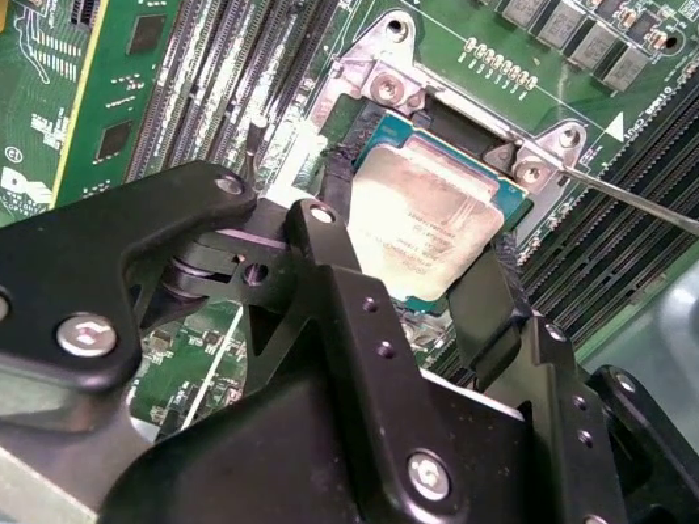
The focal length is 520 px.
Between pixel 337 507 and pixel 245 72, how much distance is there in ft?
0.372

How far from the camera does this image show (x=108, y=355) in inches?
2.46

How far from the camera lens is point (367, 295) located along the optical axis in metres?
0.087

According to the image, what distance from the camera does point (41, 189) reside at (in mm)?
166

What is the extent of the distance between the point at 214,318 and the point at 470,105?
116 mm

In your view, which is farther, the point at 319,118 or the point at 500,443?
the point at 319,118

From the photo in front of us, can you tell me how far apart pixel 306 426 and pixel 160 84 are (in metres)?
0.108

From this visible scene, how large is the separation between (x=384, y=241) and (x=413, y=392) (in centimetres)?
7.9

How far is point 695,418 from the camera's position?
0.142 meters

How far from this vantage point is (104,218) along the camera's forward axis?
0.267 ft

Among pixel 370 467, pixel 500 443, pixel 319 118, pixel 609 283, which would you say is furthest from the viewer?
pixel 609 283

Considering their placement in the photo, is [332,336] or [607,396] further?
[607,396]

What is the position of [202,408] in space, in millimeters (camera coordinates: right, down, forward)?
(-61, 61, 218)

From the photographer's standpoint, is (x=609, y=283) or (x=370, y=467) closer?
(x=370, y=467)

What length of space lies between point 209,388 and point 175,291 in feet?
0.392

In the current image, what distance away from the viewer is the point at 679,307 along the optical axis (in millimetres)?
164

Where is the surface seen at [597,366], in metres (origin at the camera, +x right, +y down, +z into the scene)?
(0.088, 0.037, 0.182)

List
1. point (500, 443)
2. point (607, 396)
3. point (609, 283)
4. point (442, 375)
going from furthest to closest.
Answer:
point (442, 375)
point (609, 283)
point (607, 396)
point (500, 443)

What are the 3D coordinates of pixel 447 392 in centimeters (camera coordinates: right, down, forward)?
(1.7, 2.2, 8.8)

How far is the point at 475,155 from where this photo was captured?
14.6cm

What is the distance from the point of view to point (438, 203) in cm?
14.1

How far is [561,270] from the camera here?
0.165 metres

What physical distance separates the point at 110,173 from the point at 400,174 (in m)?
0.079
